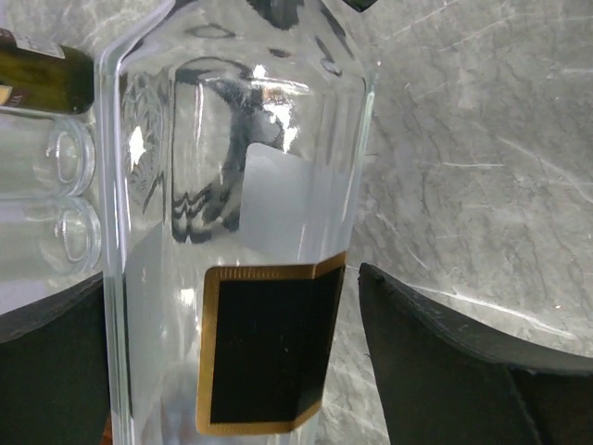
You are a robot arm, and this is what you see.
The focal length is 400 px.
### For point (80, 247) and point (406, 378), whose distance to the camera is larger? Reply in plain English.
Between point (80, 247) and point (406, 378), the greater distance from the camera belongs to point (80, 247).

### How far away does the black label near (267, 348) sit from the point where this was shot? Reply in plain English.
The black label near (267, 348) is at a depth of 3.9 inches.

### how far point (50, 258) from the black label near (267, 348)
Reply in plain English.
The straight-line distance between point (50, 258) and the black label near (267, 348) is 18.1 inches.

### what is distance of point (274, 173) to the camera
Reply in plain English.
The depth of point (274, 173) is 3.4 inches.

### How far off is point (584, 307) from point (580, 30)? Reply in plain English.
Point (580, 30) and point (584, 307) sit about 5.3 inches from each other.

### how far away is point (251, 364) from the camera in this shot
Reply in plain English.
The depth of point (251, 364) is 4.0 inches.

